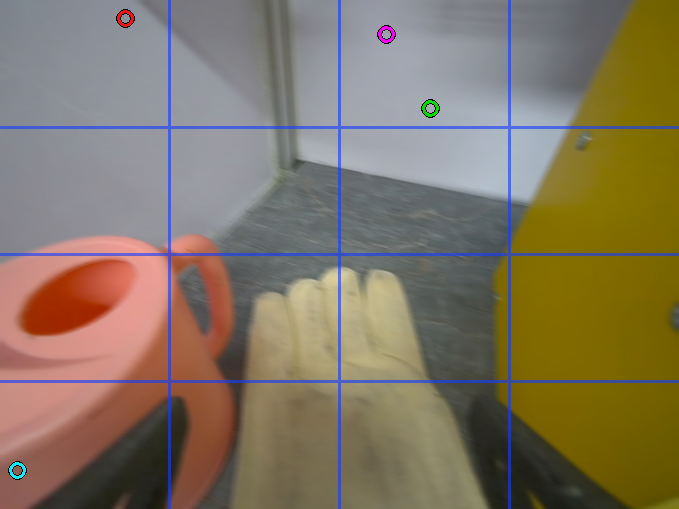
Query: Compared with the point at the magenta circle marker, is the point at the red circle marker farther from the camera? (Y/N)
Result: N
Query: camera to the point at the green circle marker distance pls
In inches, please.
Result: Looks like 15.5 inches.
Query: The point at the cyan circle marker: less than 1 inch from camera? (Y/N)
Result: N
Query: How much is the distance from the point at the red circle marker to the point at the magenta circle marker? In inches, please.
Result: 11.2 inches
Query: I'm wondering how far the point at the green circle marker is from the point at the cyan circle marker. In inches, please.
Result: Just about 17.9 inches.
